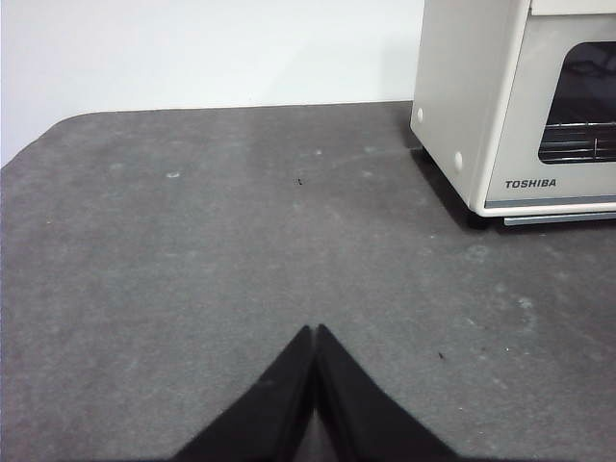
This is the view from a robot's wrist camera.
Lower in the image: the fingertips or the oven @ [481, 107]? the fingertips
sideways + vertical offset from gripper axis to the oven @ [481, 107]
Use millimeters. 124 right, then 43 up
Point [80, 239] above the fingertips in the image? yes
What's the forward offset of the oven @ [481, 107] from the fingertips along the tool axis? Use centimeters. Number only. 23.8
